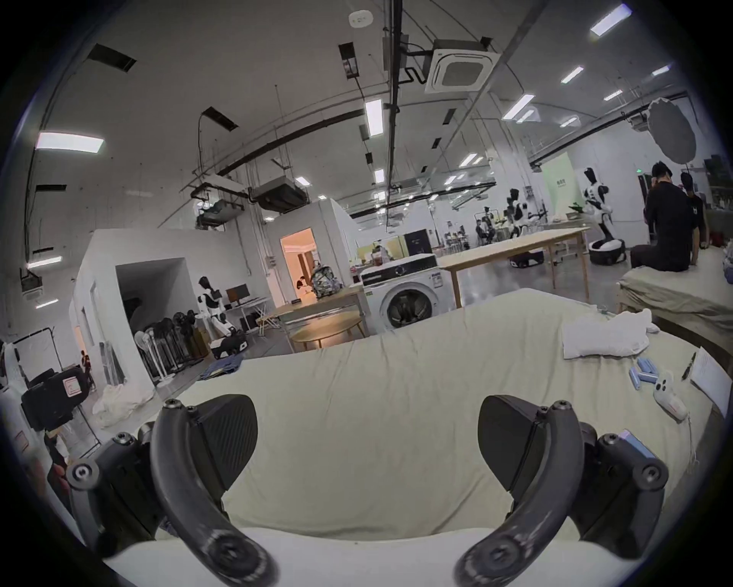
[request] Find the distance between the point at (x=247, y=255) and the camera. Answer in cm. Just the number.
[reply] 594.5
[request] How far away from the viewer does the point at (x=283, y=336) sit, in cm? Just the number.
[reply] 402.1
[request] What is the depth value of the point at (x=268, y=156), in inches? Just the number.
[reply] 234.3
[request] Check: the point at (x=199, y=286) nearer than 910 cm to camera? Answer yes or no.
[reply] Yes.
